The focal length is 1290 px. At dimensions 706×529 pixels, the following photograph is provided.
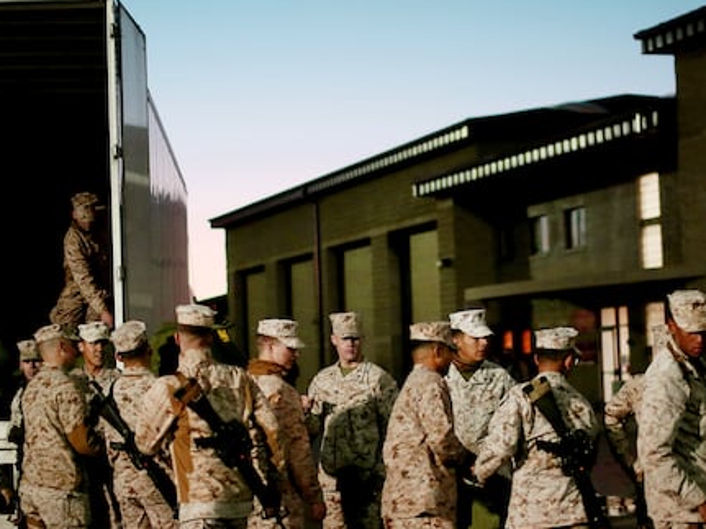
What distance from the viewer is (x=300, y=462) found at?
7.09 meters

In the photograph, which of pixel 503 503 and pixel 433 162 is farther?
pixel 433 162

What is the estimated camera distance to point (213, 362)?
6.57 m

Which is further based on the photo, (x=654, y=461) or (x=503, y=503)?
(x=503, y=503)

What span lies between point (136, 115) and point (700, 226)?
11145 mm

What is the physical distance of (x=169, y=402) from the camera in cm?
641

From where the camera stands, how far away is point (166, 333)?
1015 centimetres

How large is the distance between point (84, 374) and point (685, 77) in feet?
43.4

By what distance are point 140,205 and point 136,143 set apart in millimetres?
460

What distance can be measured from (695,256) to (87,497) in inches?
508

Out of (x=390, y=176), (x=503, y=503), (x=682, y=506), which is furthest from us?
(x=390, y=176)

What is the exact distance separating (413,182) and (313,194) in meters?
5.85

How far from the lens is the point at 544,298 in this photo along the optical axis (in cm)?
2273

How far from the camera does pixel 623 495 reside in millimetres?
14498

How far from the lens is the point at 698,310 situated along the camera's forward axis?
19.3ft

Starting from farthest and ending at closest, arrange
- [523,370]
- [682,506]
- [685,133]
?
1. [523,370]
2. [685,133]
3. [682,506]

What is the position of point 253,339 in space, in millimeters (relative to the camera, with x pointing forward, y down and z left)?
(37170, 2180, 2892)

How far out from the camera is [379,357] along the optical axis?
2981cm

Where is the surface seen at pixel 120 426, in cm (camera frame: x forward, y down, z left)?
(728, 92, 132)

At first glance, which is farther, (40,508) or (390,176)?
(390,176)

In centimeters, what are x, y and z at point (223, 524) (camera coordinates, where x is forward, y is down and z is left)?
(631, 129, 64)

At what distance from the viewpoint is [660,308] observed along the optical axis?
19828 millimetres

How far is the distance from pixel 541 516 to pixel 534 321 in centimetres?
1721
